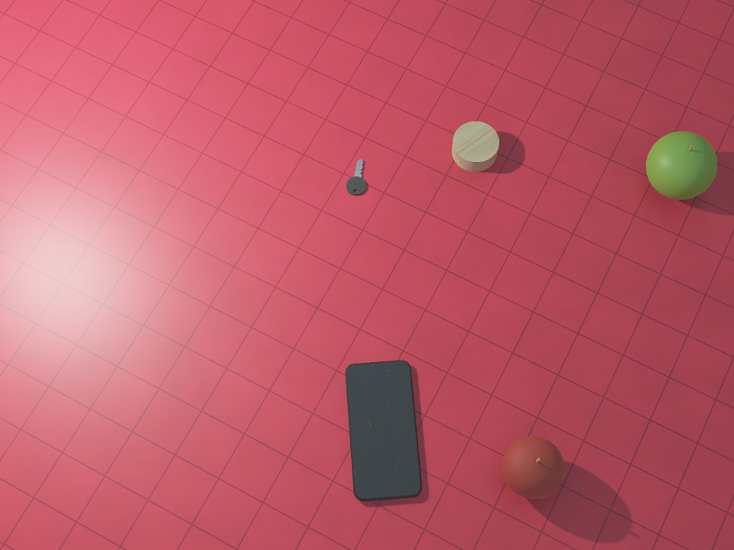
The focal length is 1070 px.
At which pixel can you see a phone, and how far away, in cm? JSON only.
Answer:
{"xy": [382, 431], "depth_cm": 112.3}

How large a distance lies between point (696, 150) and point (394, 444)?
460 millimetres

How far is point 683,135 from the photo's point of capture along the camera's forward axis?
118.3 centimetres

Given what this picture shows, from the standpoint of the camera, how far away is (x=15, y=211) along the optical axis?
4.037 feet

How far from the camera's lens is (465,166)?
1238mm

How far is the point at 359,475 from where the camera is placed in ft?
3.630

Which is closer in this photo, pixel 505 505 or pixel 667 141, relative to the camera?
pixel 505 505

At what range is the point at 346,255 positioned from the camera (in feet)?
3.957

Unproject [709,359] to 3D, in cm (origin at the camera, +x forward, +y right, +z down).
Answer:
(115.7, 37.0, 9.1)

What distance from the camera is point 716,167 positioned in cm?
118.5

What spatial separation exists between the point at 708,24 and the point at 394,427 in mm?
638

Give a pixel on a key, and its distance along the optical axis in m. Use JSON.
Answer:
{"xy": [356, 181], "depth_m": 1.237}

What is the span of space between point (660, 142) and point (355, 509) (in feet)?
1.717

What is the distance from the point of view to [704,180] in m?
1.176

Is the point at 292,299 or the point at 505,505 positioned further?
the point at 292,299

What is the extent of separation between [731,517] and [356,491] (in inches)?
15.12

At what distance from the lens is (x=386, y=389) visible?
114.0 centimetres

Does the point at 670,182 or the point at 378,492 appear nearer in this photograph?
the point at 378,492

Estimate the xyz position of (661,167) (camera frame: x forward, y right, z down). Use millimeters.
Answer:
(1179, 325, -118)
